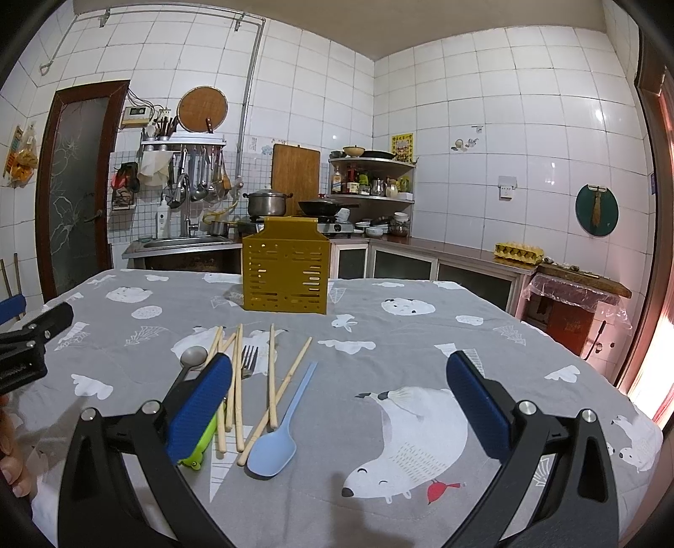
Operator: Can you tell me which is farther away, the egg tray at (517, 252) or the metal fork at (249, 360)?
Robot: the egg tray
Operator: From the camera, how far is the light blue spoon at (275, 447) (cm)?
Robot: 17.2 centimeters
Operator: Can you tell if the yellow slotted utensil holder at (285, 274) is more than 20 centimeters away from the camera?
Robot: yep
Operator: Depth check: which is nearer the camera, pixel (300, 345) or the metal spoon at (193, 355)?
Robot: the metal spoon at (193, 355)
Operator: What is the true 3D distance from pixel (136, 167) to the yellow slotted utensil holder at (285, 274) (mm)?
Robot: 1489 millimeters
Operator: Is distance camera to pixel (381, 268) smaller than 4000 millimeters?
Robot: yep
